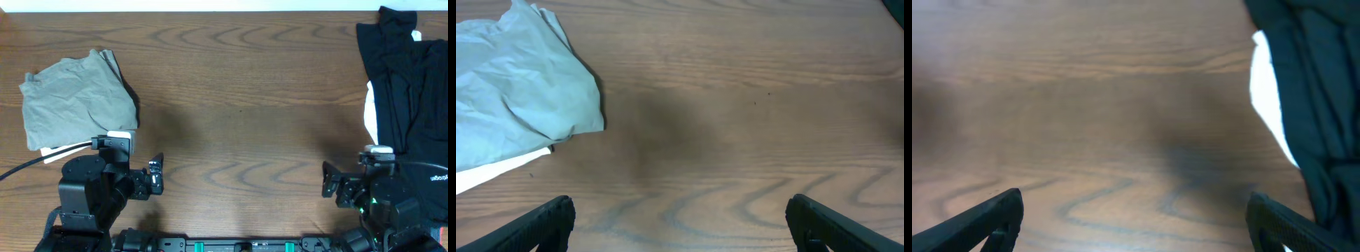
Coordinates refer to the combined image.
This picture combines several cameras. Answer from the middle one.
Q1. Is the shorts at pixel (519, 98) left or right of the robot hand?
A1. left

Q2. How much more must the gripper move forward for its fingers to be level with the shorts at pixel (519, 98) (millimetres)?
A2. 229 mm

